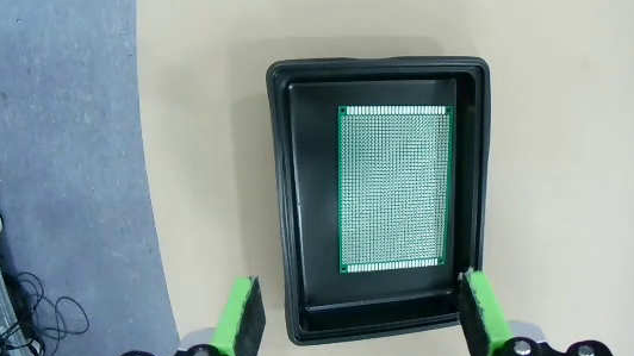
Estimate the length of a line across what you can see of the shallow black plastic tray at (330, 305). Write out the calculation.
True span ≈ 13.3 cm
Opposite edges: (278, 204), (484, 187)
Span in the image = √((484 - 278)² + (204 - 187)²) = 207 px
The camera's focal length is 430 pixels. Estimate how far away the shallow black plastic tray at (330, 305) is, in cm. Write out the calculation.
Depth = focal length × true span / span in the image = 430 × 13.3 / 207 = 27.6 cm
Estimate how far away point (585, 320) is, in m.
0.363
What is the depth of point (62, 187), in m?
1.070
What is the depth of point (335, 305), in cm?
30.6
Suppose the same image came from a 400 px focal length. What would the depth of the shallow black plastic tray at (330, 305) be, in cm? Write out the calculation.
Depth = focal length × true span / span in the image = 400 × 13.3 / 207 = 25.7 cm
